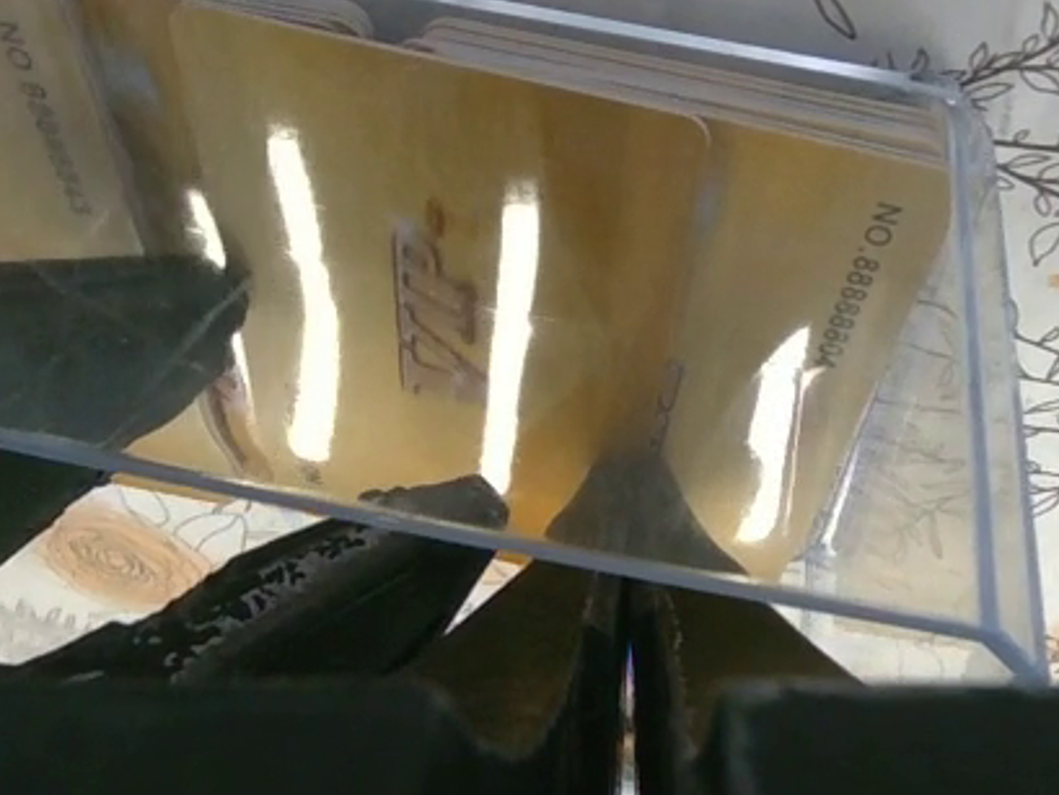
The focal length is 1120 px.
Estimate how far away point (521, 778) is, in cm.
4.4
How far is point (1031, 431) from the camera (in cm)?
14.7
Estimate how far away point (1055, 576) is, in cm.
16.9
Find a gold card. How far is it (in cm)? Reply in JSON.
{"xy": [454, 205], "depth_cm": 11.9}
